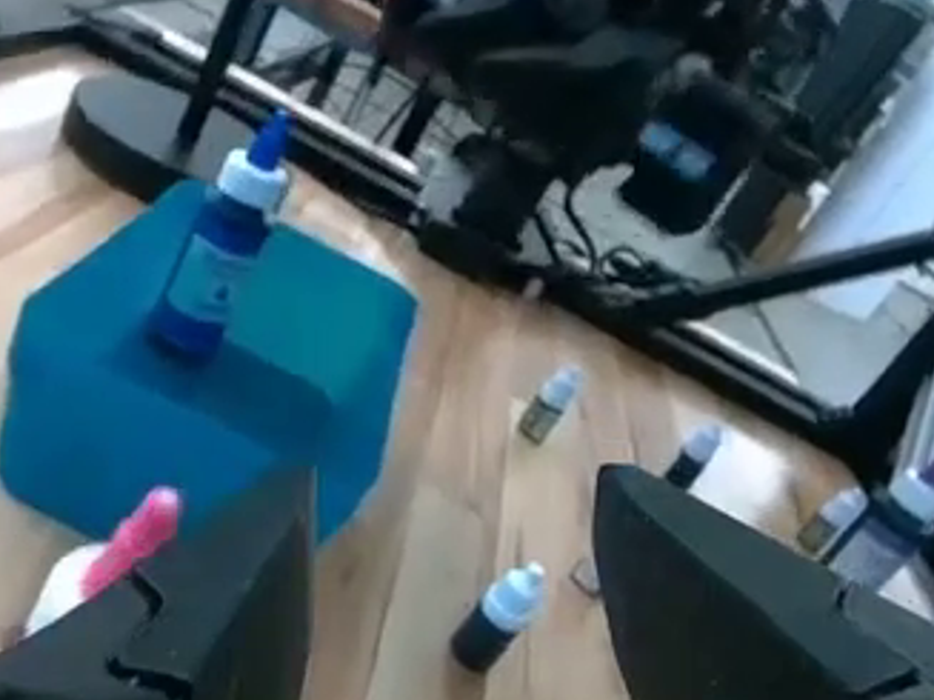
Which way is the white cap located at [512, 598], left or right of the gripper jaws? The answer is right.
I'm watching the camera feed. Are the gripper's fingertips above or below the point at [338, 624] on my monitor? In the picture, the gripper's fingertips are above the point at [338, 624].
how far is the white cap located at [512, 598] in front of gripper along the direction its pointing Approx. 7.4 inches.
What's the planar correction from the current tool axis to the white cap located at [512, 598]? Move the gripper 1.3 inches to the right and 5.7 inches down.
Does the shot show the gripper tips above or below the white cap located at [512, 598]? In the shot, the gripper tips are above the white cap located at [512, 598].
